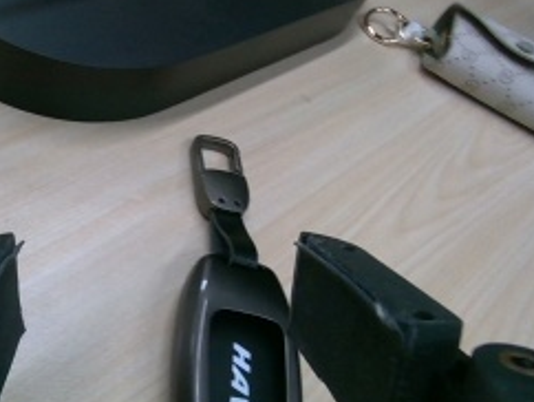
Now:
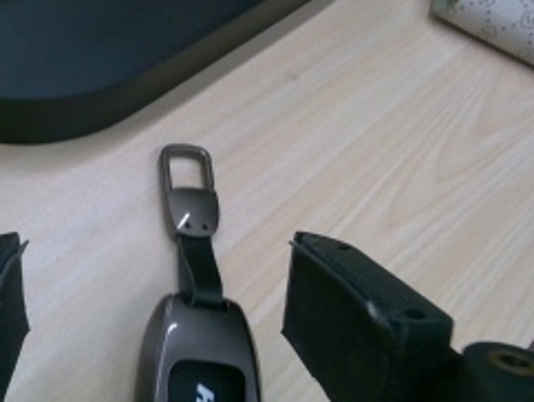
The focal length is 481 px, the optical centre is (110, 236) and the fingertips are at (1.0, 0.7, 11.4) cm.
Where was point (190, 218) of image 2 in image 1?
[223, 195]
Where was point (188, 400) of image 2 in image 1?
[225, 356]
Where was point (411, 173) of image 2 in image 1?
[416, 190]
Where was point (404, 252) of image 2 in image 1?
[416, 255]
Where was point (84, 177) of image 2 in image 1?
[121, 154]
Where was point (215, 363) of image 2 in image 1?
[254, 316]
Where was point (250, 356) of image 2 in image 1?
[287, 316]
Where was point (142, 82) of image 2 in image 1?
[178, 75]
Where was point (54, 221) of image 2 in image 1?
[92, 187]
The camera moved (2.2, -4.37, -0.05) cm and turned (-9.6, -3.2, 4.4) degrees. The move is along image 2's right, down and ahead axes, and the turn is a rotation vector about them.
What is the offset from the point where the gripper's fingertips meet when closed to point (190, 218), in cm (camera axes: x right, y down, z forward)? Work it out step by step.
In image 1: (223, 195)
Lens distortion: small
With the camera's turn undone = (223, 195) rotated by (9.6, 3.2, -4.4) degrees = (249, 100)
Shift in y = 100 - 218 = -118 px
Pixels from centre = 100 - 236 = -136 px
Depth = (focal length × move down - pixels from centre × move ahead) / shift = (481 × (-4.37) - (-136) × (-0.05)) / (-118) = (-2101.97 - 6.8) / (-118) = -2108.77 / (-118) = 17.9 cm
Right of the camera = (x - centre x) × depth / focal length = (190 - 110) × 17.9 / 481 = 3.0 cm
Down from the camera = (y - centre y) × depth / focal length = (218 - 236) × 17.9 / 481 = -0.7 cm
From the fingertips = (right, down, depth) - fingertips = (3.0, -0.7, 17.9) - (1.0, 0.7, 11.4) = (2.0, -1.4, 6.5) cm
Would the fingertips close on that exact spot? no
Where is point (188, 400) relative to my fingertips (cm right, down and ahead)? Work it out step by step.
In image 1: (225, 356)
Lens distortion: small
With the camera's turn undone = (225, 356) rotated by (9.6, 3.2, -4.4) degrees = (256, 264)
Shift in y = 264 - 400 = -136 px
Pixels from centre = 264 - 236 = 28 px
Depth = (focal length × move down - pixels from centre × move ahead) / shift = (481 × (-4.37) - 28 × (-0.05)) / (-136) = (-2101.97 - (-1.4)) / (-136) = -2100.57 / (-136) = 15.4 cm
Right of the camera = (x - centre x) × depth / focal length = (188 - 110) × 15.4 / 481 = 2.5 cm
Down from the camera = (y - centre y) × depth / focal length = (400 - 236) × 15.4 / 481 = 5.3 cm
From the fingertips = (right, down, depth) - fingertips = (2.5, 5.3, 15.4) - (1.0, 0.7, 11.4) = (1.5, 4.6, 4.0) cm
Would the fingertips close on that exact spot? no
